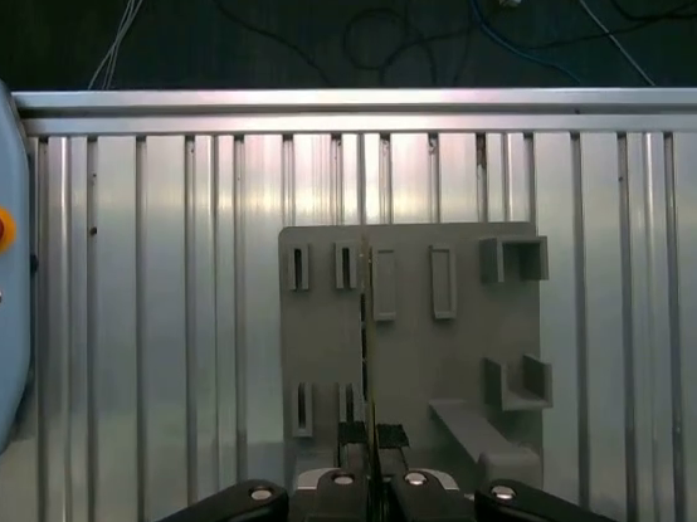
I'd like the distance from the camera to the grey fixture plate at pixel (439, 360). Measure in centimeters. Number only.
39.9
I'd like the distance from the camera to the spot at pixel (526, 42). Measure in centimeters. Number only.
127.7
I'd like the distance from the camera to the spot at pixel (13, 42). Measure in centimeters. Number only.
122.9
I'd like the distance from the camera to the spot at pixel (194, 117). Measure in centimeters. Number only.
40.1
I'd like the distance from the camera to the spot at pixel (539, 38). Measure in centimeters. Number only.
128.0
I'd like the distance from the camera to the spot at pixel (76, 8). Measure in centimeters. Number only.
123.4
